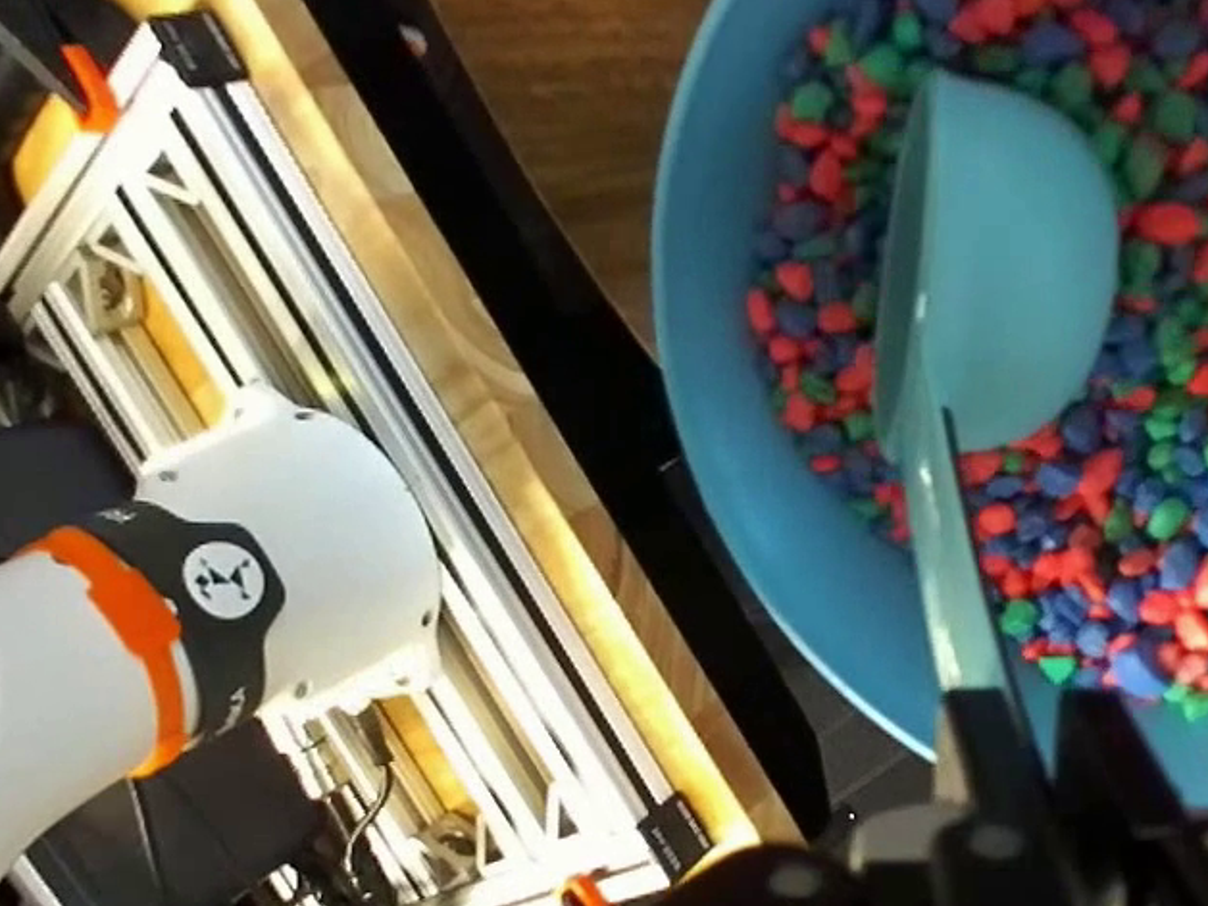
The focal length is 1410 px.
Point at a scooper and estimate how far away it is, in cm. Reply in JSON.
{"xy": [999, 239], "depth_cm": 21.6}
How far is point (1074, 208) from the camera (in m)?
0.22
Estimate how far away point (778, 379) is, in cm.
27.8
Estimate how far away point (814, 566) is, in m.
0.28
